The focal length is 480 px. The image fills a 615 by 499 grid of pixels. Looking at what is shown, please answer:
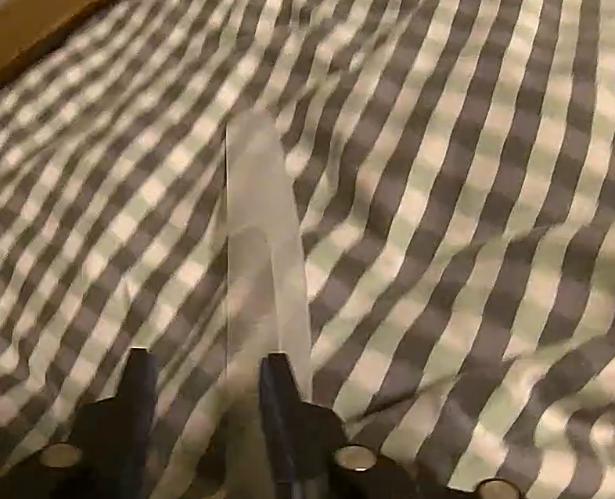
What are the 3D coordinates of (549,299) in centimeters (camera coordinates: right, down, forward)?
(6.8, 1.4, 12.1)

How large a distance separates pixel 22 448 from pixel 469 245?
17.9 centimetres

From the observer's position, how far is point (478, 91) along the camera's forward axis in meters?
0.154

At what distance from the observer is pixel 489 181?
14.5cm

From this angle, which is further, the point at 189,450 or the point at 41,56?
the point at 41,56

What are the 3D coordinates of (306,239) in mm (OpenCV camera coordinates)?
(0, -3, 162)

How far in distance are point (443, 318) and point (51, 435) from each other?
0.152 meters

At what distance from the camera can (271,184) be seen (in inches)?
6.89

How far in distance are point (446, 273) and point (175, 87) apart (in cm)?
15.8

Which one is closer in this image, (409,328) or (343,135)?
(409,328)

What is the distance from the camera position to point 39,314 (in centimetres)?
17.8

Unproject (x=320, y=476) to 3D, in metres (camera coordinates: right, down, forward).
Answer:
(0.004, 0.040, 0.079)

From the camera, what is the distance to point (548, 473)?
9.4cm

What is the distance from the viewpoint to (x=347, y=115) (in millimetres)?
178

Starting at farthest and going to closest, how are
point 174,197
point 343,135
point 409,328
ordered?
point 174,197 > point 343,135 > point 409,328

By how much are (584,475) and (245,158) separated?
15.8 centimetres

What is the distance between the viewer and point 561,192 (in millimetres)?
139

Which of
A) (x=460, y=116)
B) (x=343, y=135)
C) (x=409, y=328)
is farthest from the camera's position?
(x=343, y=135)

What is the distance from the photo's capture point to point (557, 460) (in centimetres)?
9.6

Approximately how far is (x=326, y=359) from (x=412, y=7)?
0.539 feet

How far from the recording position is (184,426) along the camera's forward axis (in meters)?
0.144

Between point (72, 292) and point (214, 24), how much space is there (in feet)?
0.566

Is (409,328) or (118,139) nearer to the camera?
(409,328)
